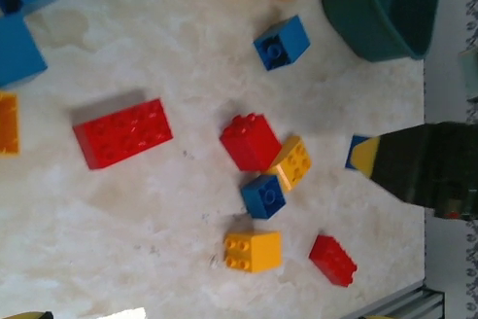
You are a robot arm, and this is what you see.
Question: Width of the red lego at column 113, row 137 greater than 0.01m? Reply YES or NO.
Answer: YES.

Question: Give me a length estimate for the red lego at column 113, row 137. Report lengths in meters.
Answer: 0.065m.

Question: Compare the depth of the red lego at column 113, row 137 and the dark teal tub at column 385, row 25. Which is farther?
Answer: The dark teal tub.

